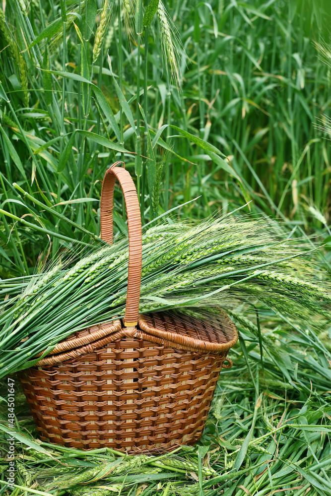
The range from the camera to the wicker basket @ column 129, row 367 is 88.1 cm.
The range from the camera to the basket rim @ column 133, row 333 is 85.8 cm.
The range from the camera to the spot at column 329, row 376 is 105.4 cm.
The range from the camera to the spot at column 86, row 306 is 90.5 cm.
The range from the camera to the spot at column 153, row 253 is 95.3 cm.
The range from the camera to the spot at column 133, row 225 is 85.9 cm.
